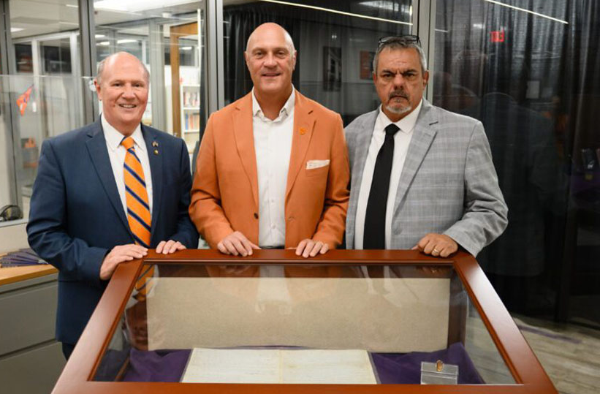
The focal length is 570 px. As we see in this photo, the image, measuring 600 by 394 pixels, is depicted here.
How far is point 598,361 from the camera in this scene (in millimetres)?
3461

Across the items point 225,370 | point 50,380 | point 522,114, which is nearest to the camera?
point 225,370

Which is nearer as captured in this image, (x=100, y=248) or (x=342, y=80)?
(x=100, y=248)

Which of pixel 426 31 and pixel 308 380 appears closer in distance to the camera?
pixel 308 380

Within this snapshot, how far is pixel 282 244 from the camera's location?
195cm

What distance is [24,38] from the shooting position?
6.34 m

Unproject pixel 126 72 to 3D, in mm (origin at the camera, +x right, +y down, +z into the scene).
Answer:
(-522, -373, 1733)

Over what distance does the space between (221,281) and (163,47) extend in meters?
3.51

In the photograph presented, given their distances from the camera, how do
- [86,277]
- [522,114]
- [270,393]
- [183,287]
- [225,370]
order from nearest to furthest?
[270,393] → [225,370] → [183,287] → [86,277] → [522,114]

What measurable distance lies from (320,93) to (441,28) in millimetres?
838

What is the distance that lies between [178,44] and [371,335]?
11.7ft

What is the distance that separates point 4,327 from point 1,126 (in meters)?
1.64

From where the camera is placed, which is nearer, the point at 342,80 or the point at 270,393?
the point at 270,393

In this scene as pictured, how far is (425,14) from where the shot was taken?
123 inches

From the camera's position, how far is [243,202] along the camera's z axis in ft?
6.17

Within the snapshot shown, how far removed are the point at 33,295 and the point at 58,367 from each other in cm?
45

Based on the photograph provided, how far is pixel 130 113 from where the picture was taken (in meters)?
1.74

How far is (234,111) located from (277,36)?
288 millimetres

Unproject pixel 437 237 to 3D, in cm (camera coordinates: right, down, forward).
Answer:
(35, 10, 145)

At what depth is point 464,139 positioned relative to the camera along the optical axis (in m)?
1.78

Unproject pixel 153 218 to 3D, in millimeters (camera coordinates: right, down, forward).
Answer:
(-450, 68, 1778)

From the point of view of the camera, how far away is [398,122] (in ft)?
6.15

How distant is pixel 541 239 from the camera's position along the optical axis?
3783 millimetres
